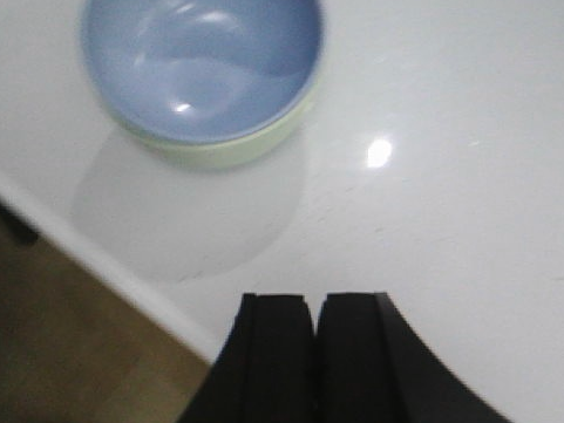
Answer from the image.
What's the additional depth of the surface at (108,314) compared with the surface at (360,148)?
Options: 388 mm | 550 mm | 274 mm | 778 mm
778 mm
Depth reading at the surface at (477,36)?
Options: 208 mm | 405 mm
405 mm
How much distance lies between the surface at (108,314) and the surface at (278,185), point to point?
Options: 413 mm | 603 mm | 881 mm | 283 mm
881 mm
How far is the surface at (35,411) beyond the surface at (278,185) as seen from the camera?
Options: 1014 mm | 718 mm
718 mm
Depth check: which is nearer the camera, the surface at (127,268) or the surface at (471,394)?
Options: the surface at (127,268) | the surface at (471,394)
the surface at (471,394)
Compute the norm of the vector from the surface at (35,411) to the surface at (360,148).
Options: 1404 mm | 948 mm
948 mm
